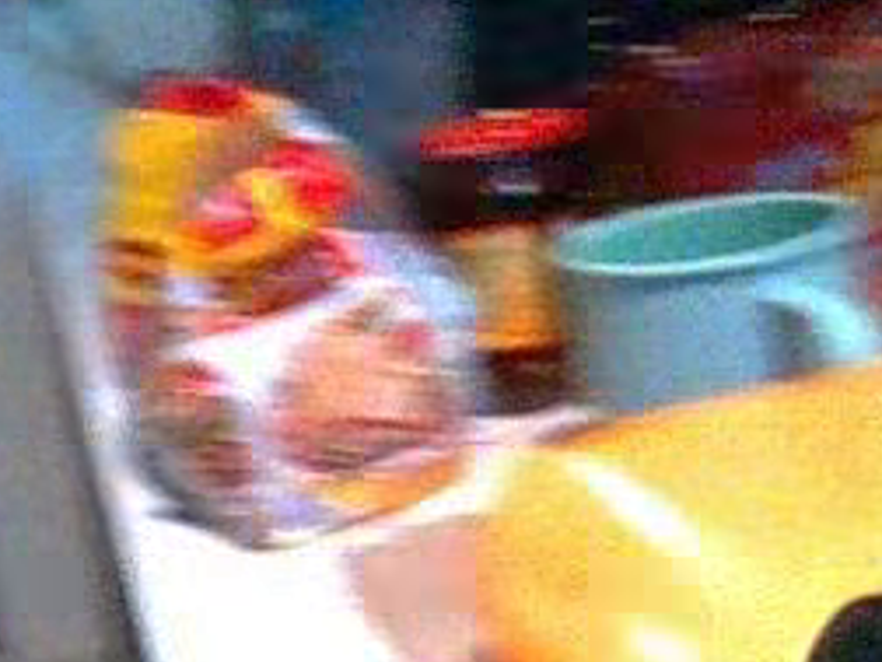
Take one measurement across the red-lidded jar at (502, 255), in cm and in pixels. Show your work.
True size ≈ 10.5 cm
Edges: (502, 113), (502, 408)
Size in the image = 408 − 113 = 295 px
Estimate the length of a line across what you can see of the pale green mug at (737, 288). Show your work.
True size ≈ 7.7 cm
Edges: (569, 324), (860, 262)
Size in the image = √((860 − 569)² + (324 − 262)²) = 298 px
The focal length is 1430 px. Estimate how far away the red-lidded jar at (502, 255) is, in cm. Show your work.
Depth = focal length × true size / size in the image = 1430 × 10.5 / 295 = 50.9 cm
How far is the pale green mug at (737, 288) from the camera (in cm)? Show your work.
Depth = focal length × true size / size in the image = 1430 × 7.7 / 298 = 36.9 cm
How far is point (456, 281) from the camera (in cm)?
47.1
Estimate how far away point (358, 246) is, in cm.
46.0
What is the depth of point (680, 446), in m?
0.29
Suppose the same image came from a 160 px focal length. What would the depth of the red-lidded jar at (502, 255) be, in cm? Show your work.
Depth = focal length × true size / size in the image = 160 × 10.5 / 295 = 5.7 cm
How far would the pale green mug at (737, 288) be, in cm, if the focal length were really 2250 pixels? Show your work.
Depth = focal length × true size / size in the image = 2250 × 7.7 / 298 = 58.1 cm
